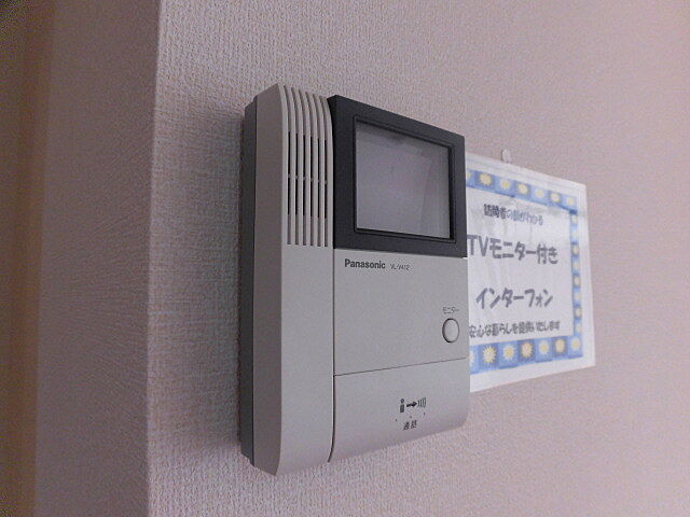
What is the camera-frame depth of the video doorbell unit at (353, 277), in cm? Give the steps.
Edge pixels: (287, 85), (285, 474)
True size parallel to the image plane ≈ 24.7 cm
Size in the image = sqrt((287 - 285)^2 + (474 - 85)^2) = 389 px
Focal length ≈ 480 px
Depth = focal length * true size / size in the image = 480 * 24.7 / 389 = 30.5 cm
